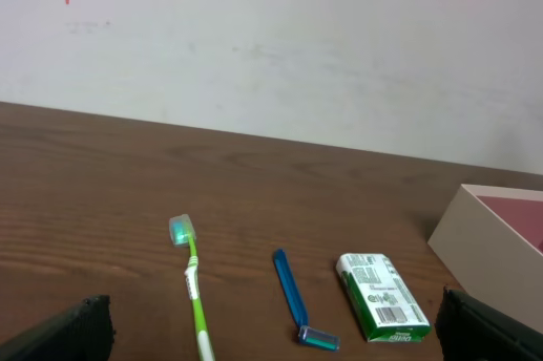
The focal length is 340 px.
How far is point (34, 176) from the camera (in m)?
0.393
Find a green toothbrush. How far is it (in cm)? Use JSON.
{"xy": [195, 299], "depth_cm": 28.5}
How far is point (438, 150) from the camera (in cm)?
68.8
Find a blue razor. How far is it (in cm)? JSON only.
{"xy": [291, 299], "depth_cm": 30.8}
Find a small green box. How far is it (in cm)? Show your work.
Pixel: (381, 299)
Endpoints: (364, 253), (401, 341)
Size in the image = sqrt((401 - 364)^2 + (341 - 253)^2) = 95 px
True size: about 8.7 cm
Distance from the camera = focal length * true size / size in the image = 340 * 8.7 / 95 = 31.1 cm
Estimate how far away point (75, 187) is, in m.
0.392
